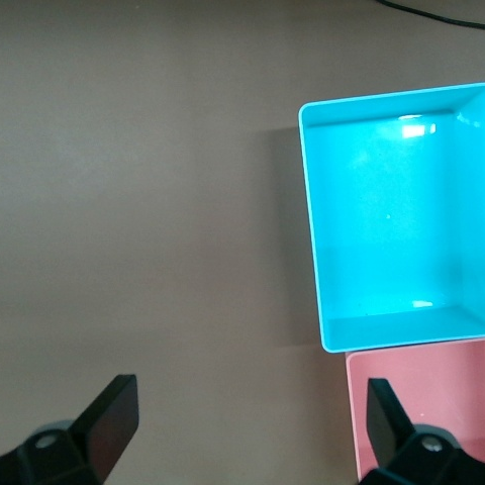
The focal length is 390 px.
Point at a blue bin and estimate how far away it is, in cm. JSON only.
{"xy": [401, 166], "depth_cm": 57.9}
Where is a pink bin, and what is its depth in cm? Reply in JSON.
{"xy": [466, 388], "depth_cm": 62.3}
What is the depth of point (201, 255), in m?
0.602
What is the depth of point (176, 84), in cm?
56.8
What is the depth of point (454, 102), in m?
0.526
